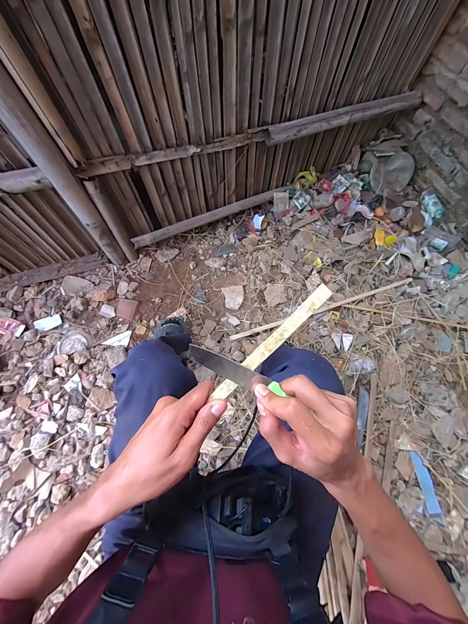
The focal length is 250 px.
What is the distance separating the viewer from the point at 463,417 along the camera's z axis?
928 mm

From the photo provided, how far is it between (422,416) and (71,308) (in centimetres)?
149.5

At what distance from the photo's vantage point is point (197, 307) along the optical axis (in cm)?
109.3

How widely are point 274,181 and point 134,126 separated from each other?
0.698 metres

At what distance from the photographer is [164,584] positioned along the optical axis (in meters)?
0.348

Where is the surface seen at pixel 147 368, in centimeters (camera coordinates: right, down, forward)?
(-14.2, 9.3, 40.4)

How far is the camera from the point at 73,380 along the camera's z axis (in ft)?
3.139

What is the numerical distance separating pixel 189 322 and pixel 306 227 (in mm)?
744

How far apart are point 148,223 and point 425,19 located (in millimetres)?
1281

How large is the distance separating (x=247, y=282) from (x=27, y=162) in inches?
33.75

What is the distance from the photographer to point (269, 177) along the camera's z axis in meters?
1.203

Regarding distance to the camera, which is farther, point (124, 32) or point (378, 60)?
point (378, 60)

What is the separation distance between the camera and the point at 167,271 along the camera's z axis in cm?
117.5

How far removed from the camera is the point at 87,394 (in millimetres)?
939

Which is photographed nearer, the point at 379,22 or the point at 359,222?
the point at 379,22

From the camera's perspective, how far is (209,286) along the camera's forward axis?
3.720 ft

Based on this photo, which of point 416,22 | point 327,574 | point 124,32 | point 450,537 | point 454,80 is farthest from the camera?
point 454,80

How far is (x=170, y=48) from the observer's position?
668 millimetres

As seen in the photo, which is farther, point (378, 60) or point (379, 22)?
point (378, 60)

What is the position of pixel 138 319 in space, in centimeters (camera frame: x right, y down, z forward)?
(-41.4, 3.3, 106.8)

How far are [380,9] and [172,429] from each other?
52.86 inches

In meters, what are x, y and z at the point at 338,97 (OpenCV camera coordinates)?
(0.424, -0.876, 1.004)

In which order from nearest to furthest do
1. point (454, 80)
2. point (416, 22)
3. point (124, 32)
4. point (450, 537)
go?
1. point (124, 32)
2. point (450, 537)
3. point (416, 22)
4. point (454, 80)
